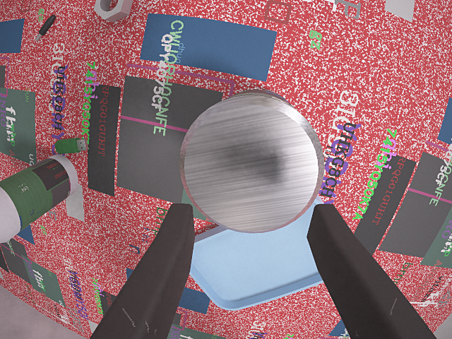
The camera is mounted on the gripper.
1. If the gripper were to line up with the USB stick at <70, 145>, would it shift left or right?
left
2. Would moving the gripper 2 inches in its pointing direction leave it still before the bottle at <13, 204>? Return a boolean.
true
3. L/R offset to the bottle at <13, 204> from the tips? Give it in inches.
left: 8.0 inches
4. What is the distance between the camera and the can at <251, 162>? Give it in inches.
4.8 inches
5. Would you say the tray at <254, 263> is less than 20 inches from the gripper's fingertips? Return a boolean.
true
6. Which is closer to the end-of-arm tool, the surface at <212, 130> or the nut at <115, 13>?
the surface at <212, 130>
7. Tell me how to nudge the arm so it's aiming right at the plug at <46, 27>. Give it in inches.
left: 8.3 inches; up: 3.8 inches
